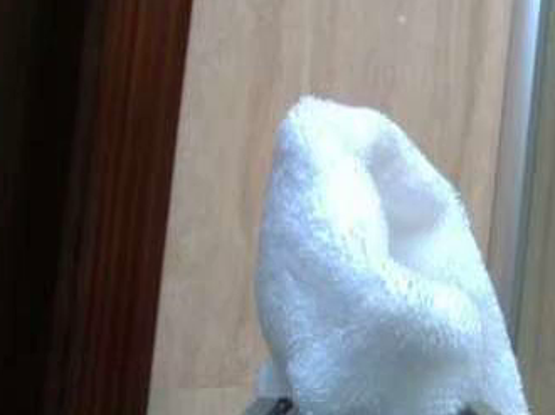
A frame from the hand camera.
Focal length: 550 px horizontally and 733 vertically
From where this photo was taken, how far away is the white towel at (369, 283)?
15.1cm

How much distance separates the camera from the point at (219, 99)?
50.3cm

At what distance from the camera does the point at (51, 29) appear?
50.1cm

How far is the white towel at (369, 283) from the point at (394, 187)?
4.1cm

For this image, determine the depth of the point at (394, 187).
18.3cm

From the camera, how far is the point at (207, 187)?
50.0cm

Depth-wise, the point at (470, 39) or the point at (411, 387): which comes first?
The point at (411, 387)

Can you estimate how far the point at (219, 99) is from the point at (158, 360)?
17.9cm

